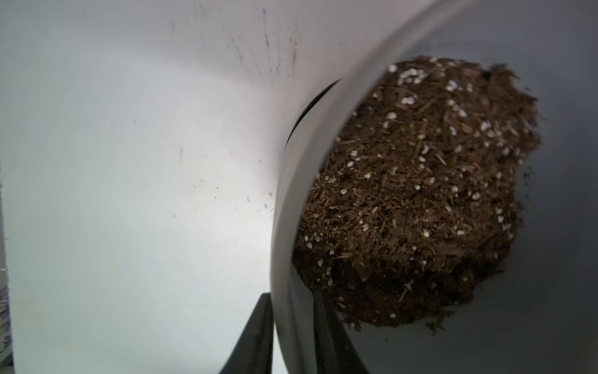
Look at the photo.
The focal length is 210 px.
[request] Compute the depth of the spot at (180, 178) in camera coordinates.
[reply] roughly 23.9 cm
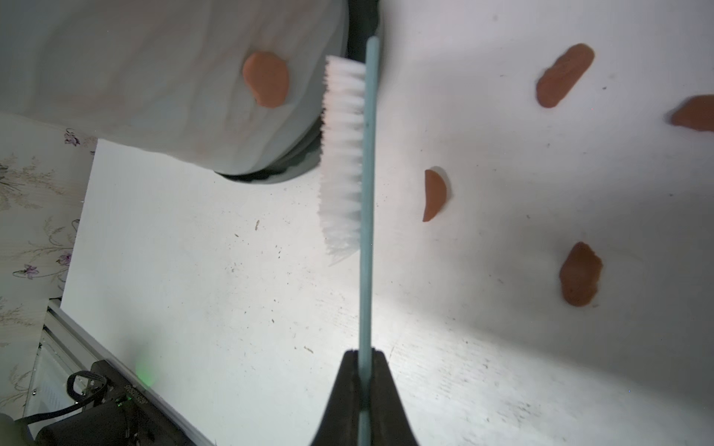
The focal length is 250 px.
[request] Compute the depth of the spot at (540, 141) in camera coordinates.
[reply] roughly 15.3 cm
